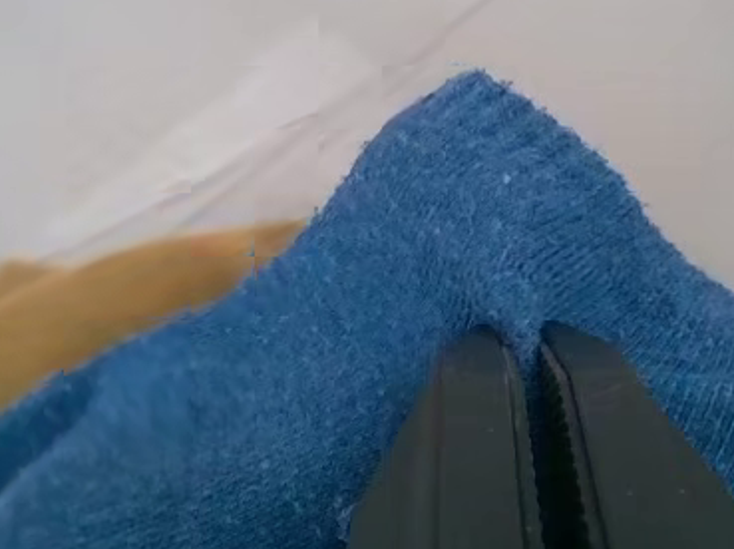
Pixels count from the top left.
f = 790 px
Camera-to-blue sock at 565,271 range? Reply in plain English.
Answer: Depth: 0.106 metres.
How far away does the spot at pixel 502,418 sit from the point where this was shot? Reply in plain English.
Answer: Roughly 0.073 metres.
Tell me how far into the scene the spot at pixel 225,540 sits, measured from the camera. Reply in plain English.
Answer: Approximately 0.090 metres.
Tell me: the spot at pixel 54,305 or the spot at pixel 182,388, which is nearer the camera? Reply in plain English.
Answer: The spot at pixel 182,388 is closer.
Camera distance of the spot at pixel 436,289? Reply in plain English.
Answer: Somewhere near 0.107 metres.
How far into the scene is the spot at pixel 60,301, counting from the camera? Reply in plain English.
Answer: Somewhere near 0.162 metres.
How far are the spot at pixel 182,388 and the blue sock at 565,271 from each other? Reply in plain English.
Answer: The distance is about 0.055 metres.
